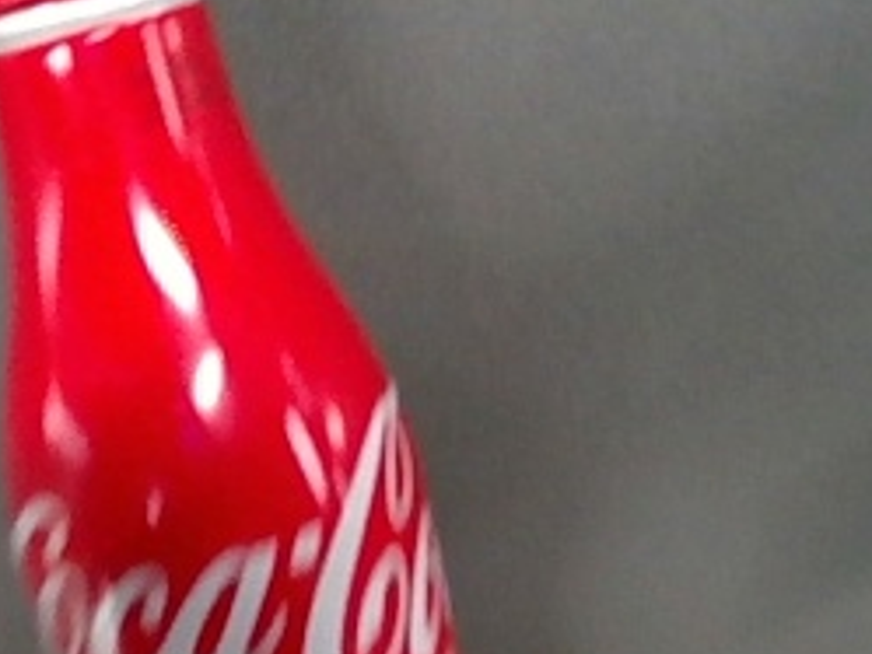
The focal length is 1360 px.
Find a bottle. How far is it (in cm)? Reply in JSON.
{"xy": [225, 540], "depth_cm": 14.5}
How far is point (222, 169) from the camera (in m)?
0.15
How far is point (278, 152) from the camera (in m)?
0.18
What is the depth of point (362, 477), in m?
0.15
